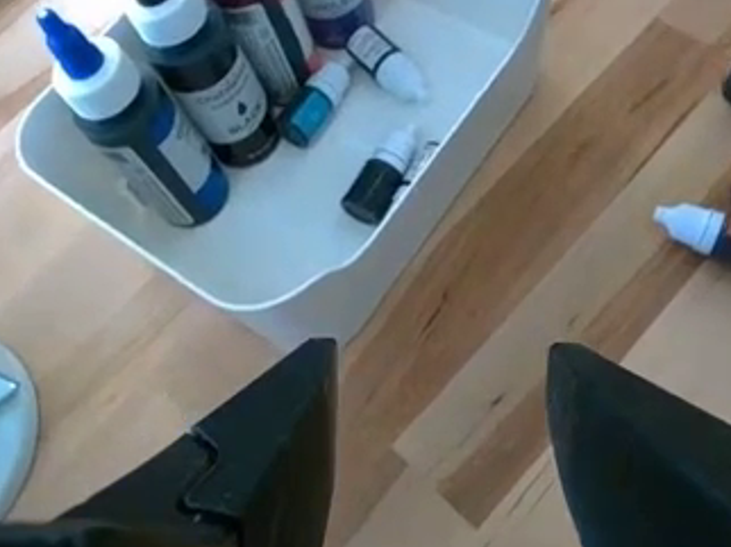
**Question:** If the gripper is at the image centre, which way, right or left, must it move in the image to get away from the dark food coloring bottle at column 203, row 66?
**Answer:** right

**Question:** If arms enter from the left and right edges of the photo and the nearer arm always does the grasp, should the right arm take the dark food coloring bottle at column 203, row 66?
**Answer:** no

